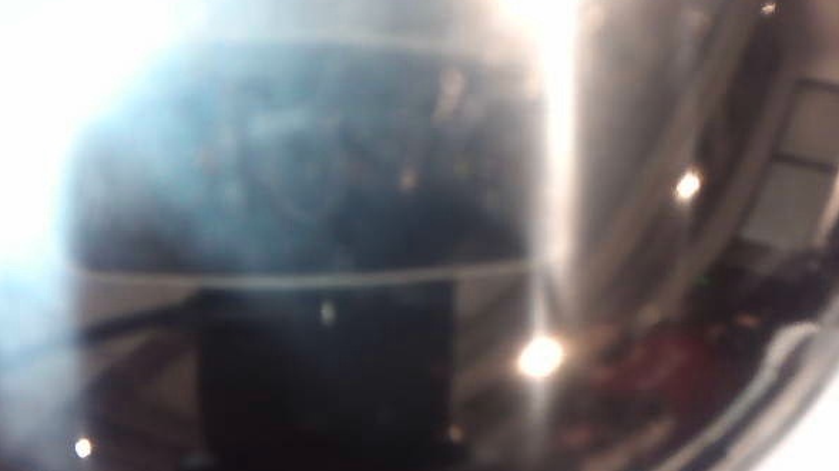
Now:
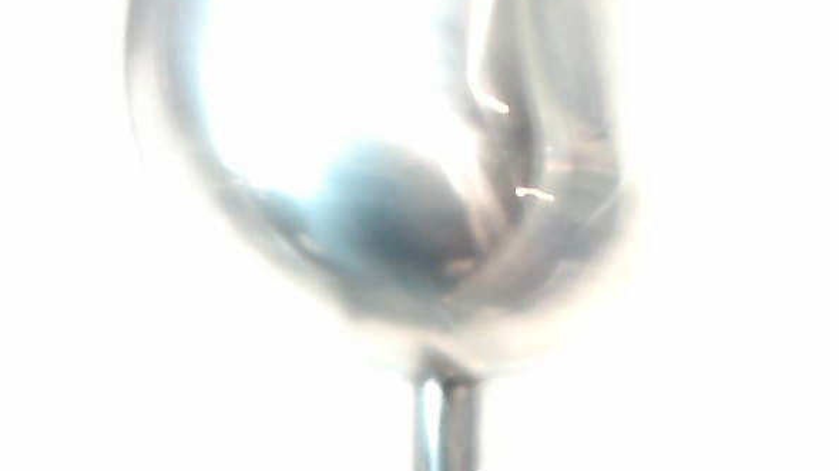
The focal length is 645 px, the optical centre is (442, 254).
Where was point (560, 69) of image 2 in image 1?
out of view
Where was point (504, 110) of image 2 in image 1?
out of view
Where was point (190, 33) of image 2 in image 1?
out of view
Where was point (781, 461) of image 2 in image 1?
out of view
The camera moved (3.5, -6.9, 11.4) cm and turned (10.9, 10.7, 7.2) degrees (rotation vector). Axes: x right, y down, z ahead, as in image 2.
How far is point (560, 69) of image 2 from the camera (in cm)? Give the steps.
Match in image 1: out of view, so can't triangulate
Depth ≈ 20.0 cm
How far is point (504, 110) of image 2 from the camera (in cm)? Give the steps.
Match in image 1: out of view, so can't triangulate
Depth ≈ 19.6 cm
